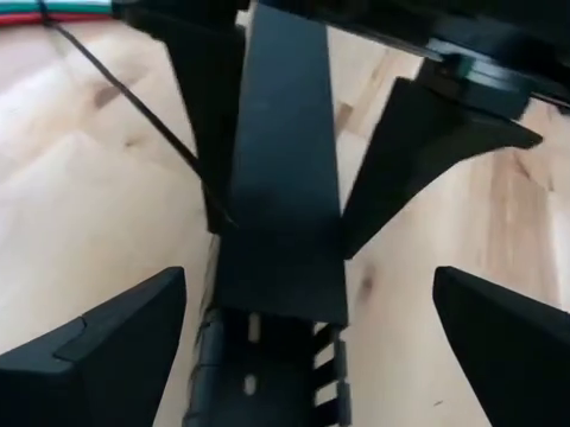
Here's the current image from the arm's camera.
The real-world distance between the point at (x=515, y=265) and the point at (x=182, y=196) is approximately 21 centimetres.
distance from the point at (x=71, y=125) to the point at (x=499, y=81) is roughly 20 centimetres
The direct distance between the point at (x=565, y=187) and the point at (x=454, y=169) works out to 11 centimetres.
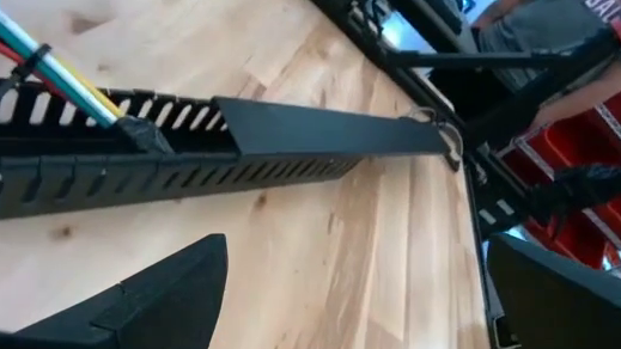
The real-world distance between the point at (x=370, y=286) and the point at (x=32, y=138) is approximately 26 centimetres.
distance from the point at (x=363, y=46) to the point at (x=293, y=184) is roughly 43 centimetres
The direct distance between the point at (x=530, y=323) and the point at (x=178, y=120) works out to 23 centimetres.
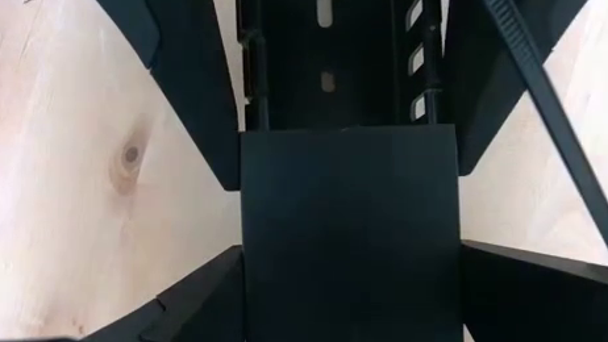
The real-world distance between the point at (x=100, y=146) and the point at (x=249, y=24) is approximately 8 centimetres.
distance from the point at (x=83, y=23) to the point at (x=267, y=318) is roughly 12 centimetres
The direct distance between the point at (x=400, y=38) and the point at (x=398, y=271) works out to 7 centimetres.
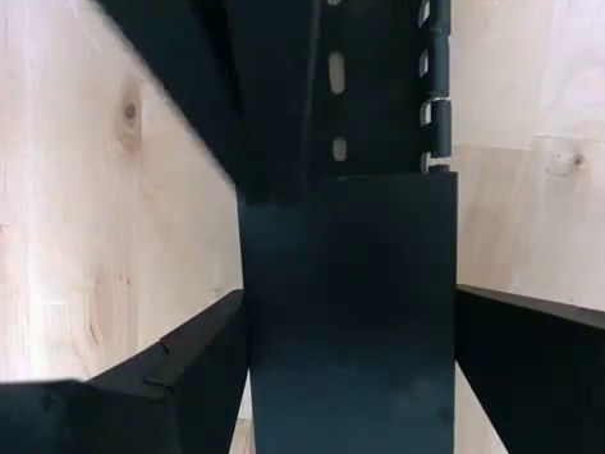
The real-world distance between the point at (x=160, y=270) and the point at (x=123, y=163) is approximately 4 centimetres.
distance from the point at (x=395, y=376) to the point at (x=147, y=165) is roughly 11 centimetres
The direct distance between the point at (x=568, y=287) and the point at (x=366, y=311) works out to 9 centimetres.
